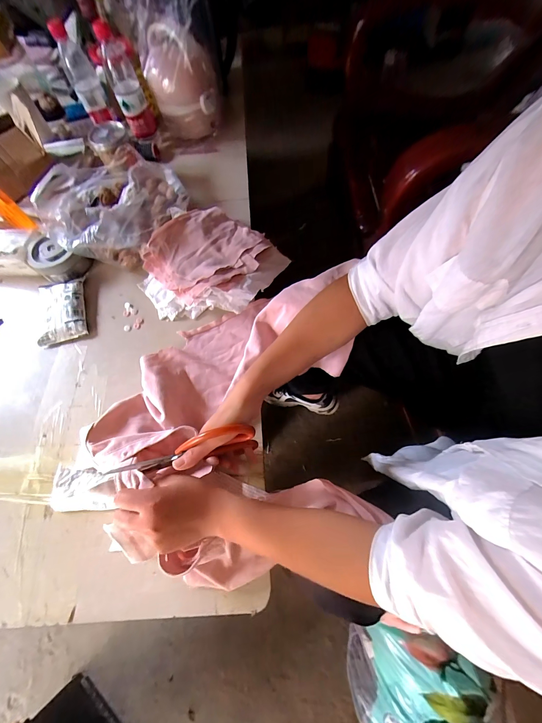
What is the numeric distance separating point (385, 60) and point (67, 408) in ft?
7.309

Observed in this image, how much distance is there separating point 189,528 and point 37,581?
0.278 meters

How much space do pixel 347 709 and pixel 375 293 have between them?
3.174 ft

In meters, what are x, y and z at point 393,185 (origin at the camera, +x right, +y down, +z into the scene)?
(0.276, -0.396, 0.610)

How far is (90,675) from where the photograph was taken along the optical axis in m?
0.687

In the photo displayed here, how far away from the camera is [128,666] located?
0.665 meters

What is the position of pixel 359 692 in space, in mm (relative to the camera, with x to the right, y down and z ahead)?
(189, 709, 582)

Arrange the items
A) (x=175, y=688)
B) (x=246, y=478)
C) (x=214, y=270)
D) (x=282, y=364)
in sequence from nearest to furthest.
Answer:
(x=282, y=364)
(x=246, y=478)
(x=214, y=270)
(x=175, y=688)

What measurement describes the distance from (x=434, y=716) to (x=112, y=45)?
1.415 meters

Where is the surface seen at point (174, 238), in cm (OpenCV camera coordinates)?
(-18.9, -24.0, 53.2)

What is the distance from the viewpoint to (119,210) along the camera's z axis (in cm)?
53.6

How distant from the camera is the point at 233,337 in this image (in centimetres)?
51.6

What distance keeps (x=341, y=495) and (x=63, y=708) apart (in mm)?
819

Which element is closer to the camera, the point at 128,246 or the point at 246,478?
the point at 246,478

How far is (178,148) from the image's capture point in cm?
70.5

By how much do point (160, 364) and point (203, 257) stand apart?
0.231 metres

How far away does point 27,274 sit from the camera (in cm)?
57.6

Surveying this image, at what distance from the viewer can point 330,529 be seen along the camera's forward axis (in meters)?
0.326

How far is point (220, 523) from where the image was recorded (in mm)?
330

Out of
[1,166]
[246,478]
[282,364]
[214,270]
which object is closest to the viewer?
[282,364]

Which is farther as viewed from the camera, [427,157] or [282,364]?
[427,157]

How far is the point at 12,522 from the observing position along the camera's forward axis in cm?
42.1

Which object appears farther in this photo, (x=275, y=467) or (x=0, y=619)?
(x=275, y=467)
